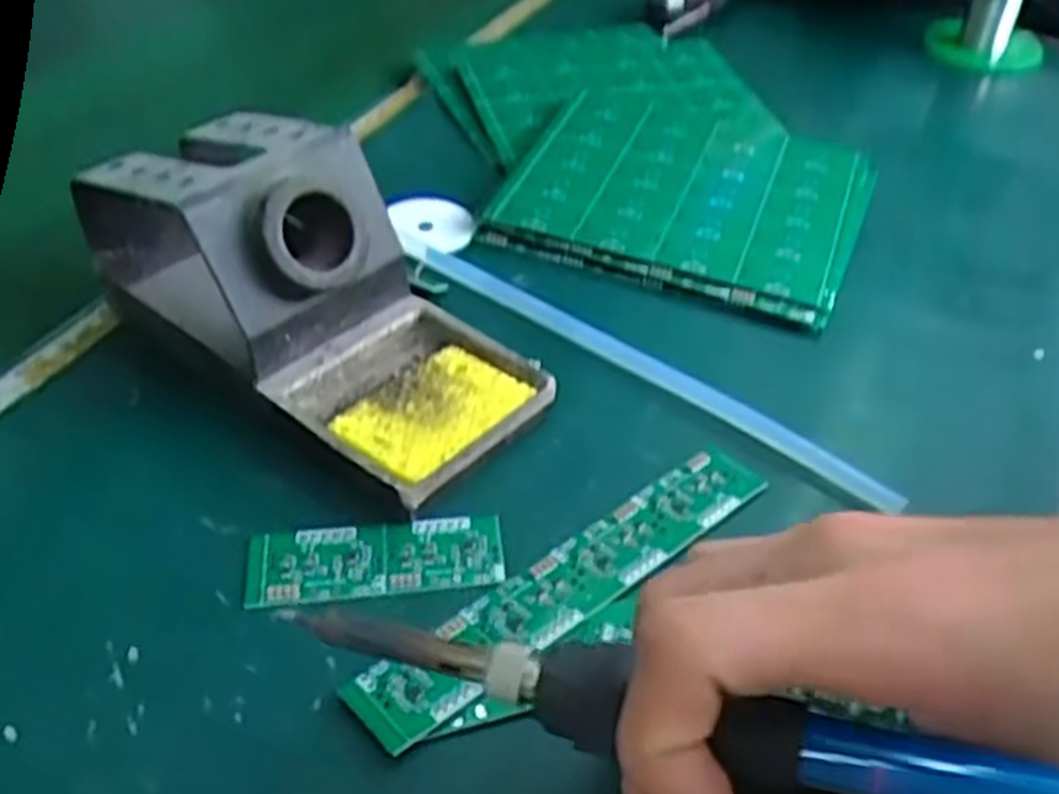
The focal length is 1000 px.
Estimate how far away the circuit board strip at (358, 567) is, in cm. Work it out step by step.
Endpoints: (245, 572), (502, 551)
Physical size ≈ 7.5 cm
Size in the image = √((502 − 245)² + (572 − 551)²) = 258 px
Depth = focal length × physical size ÷ size in the image = 1000 × 7.5 ÷ 258 = 29.1 cm
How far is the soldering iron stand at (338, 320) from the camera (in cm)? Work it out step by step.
Endpoints: (121, 155), (415, 512)
Physical size ≈ 15.1 cm
Size in the image = √((415 − 121)² + (512 − 155)²) = 462 px
Depth = focal length × physical size ÷ size in the image = 1000 × 15.1 ÷ 462 = 32.7 cm
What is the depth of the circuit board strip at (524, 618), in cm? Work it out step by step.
Endpoints: (362, 726), (749, 470)
Physical size ≈ 13.4 cm
Size in the image = √((749 − 362)² + (726 − 470)²) = 464 px
Depth = focal length × physical size ÷ size in the image = 1000 × 13.4 ÷ 464 = 28.9 cm
